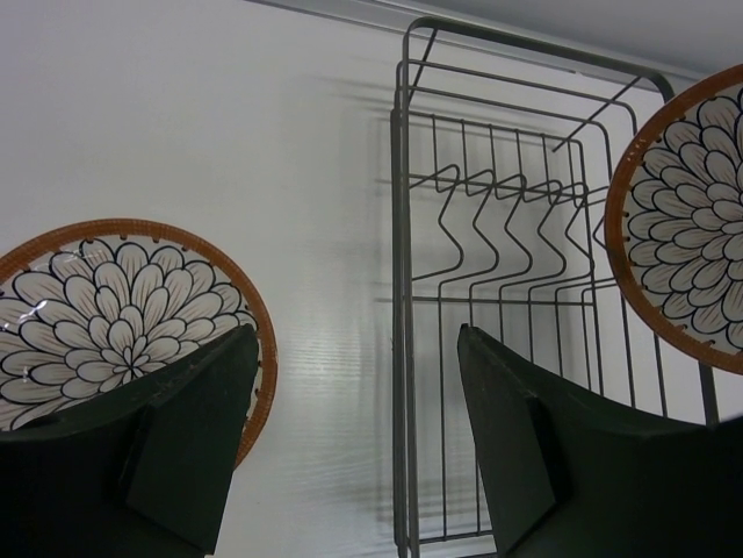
How far is the dish rack located at (509, 144) in front of your fingers, counting only the direction they point in cm? A rough figure will do. Digits only.
Answer: 32
Lateral offset, tool tip to the flower-patterned plate located at (675, 202) in cm? A rough figure will do.
Answer: right: 23
Robot self-check: advance 8 cm in gripper direction; still short of the flower-patterned plate located at (675, 202)?
Answer: yes
To get my fingers lined up with the dish rack located at (509, 144), which way and how far do I move sideways in cm? A rough figure will do.
Answer: right: 15
